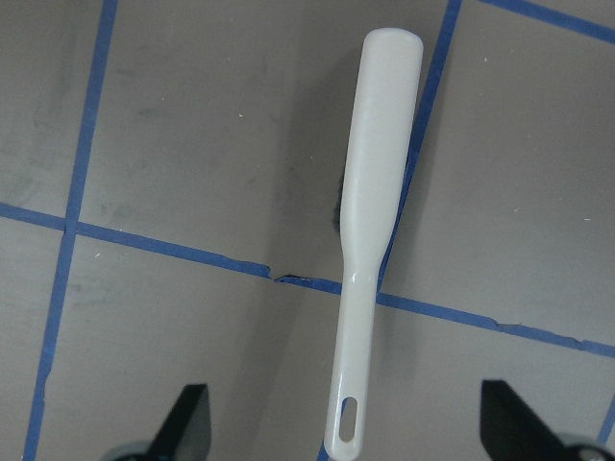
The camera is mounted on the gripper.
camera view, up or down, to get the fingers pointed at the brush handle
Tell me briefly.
In the picture, up.

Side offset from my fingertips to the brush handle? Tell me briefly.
Something like 37mm right.

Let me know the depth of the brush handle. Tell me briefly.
Close to 281mm.

